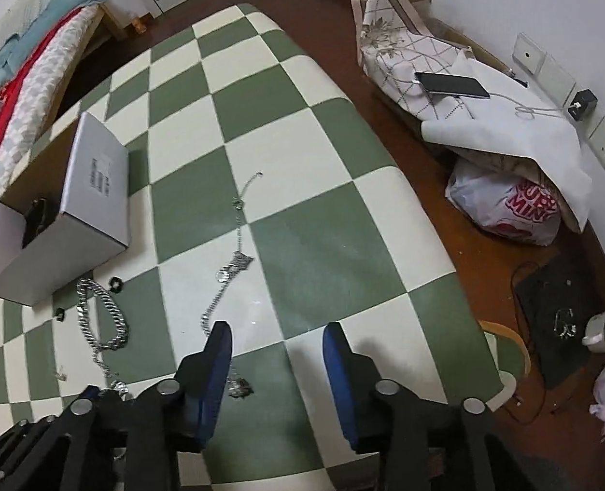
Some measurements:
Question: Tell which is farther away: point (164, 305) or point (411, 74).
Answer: Point (411, 74)

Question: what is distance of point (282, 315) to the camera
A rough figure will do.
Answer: Approx. 17 cm

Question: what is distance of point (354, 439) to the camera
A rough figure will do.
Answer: Approx. 7 cm

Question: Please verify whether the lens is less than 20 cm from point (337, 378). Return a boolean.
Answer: True

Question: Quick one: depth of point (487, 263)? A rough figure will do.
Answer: Approx. 56 cm

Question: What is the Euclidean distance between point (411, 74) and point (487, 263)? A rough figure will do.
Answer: Approx. 43 cm

